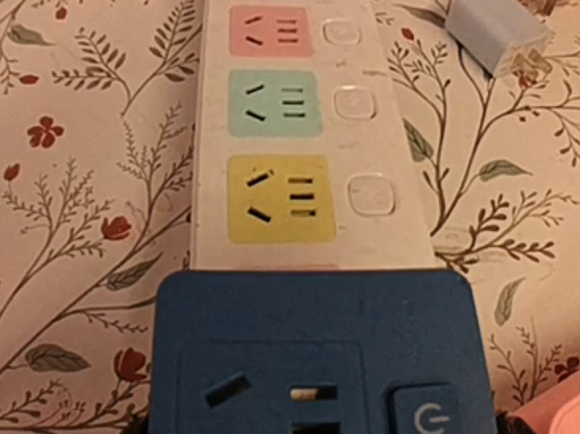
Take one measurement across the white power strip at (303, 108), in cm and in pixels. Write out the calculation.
Physical span ≈ 7.6 cm
Edge pixels: (197, 108), (398, 108)
Span in the image = 398 - 197 = 201 px
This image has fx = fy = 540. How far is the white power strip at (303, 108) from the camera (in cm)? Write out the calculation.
Depth = focal length * physical span / span in the image = 540 * 7.6 / 201 = 20.4 cm
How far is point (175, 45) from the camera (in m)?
0.252
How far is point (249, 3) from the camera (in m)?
0.231
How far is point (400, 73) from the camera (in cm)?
26.4
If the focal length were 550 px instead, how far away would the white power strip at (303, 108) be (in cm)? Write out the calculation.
Depth = focal length * physical span / span in the image = 550 * 7.6 / 201 = 20.8 cm
